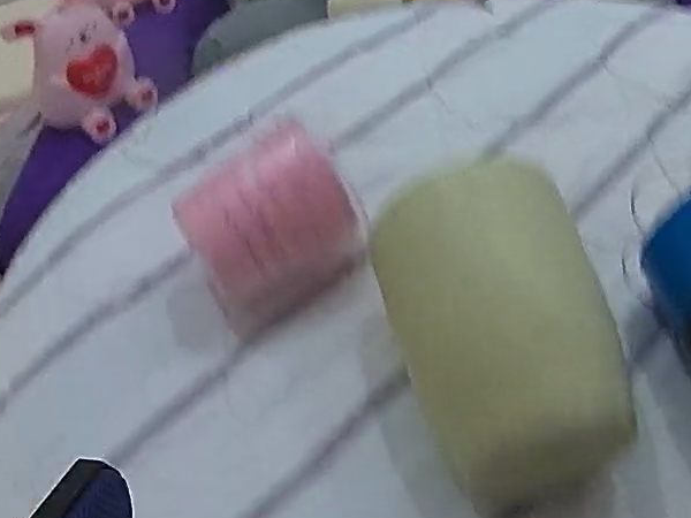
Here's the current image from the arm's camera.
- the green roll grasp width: 2.7 inches
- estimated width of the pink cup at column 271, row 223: 2.6 inches
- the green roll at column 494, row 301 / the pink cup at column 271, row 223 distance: 4.1 inches
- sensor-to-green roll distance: 8.7 inches
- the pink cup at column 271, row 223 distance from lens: 11.0 inches
